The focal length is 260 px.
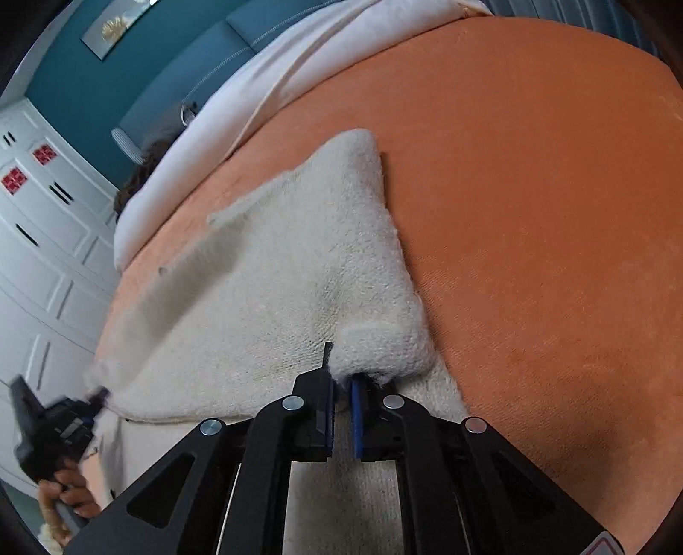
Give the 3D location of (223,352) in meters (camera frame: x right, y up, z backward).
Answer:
(-0.075, -0.041, -0.150)

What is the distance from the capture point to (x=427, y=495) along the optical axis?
0.042 m

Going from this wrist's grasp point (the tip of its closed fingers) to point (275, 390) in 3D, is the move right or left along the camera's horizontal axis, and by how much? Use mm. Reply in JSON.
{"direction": "left", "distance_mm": 32}

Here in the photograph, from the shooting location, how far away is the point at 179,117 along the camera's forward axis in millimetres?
837

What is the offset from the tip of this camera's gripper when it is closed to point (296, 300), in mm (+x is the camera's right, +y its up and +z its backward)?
(-25, 30, -5)

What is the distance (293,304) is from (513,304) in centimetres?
10.3

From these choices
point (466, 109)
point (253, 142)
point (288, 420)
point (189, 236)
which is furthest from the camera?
point (253, 142)

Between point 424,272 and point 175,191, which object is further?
point 175,191

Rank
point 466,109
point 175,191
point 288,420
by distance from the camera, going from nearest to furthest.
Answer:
point 288,420, point 466,109, point 175,191

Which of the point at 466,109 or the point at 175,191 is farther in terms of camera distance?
the point at 175,191

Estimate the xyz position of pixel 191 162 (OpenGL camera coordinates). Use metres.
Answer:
(-0.402, 0.331, -0.561)

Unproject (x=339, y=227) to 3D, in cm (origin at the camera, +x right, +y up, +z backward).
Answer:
(-0.2, 3.2, -14.0)

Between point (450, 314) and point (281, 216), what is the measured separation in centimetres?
13.9

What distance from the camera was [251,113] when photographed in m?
0.539

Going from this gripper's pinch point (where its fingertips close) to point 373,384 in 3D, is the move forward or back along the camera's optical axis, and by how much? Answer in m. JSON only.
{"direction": "back", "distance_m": 0.038}

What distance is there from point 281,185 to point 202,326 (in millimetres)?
134

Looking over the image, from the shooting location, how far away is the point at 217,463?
0.053 metres

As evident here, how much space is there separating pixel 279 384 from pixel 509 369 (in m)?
0.097

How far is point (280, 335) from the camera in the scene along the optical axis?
0.422 feet

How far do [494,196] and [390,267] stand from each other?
0.070 m

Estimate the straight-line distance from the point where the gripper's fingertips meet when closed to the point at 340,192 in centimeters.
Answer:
10.0

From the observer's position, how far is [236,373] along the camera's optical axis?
13.4 cm

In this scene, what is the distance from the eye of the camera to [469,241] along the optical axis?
0.111 meters

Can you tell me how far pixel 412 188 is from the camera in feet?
0.488

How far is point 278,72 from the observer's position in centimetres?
50.8

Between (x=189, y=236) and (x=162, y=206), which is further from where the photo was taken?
(x=162, y=206)

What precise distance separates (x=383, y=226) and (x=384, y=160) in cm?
8.4
